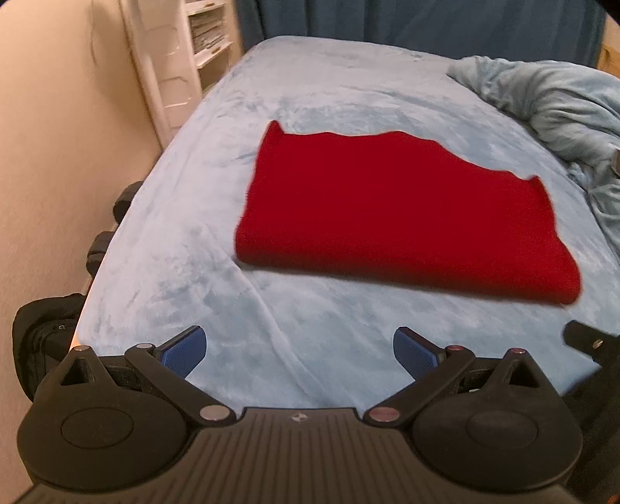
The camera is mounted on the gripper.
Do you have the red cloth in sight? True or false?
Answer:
true
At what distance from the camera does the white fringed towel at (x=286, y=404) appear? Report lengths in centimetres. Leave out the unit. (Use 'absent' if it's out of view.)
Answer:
absent
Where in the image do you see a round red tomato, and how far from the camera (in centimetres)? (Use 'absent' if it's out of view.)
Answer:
absent
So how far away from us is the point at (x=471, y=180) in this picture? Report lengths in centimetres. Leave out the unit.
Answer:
41.5
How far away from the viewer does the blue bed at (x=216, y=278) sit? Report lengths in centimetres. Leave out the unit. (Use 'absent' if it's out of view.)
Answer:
32.9
